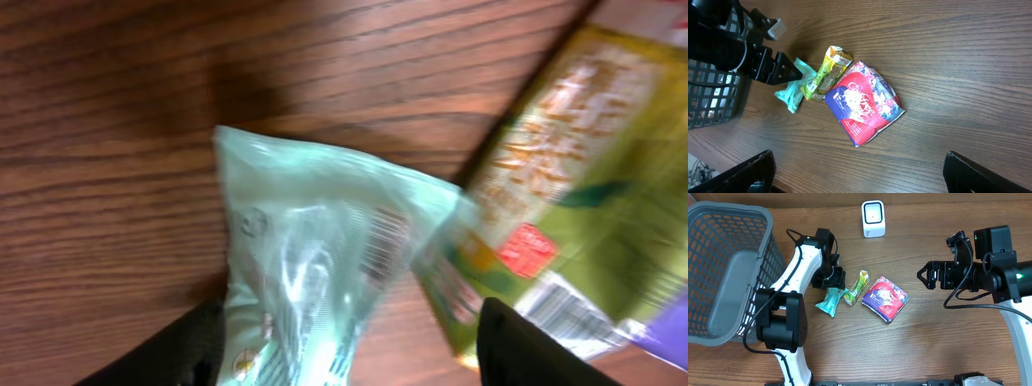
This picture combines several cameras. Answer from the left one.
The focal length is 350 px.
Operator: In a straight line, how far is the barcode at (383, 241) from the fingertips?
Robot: Approx. 4.7 cm
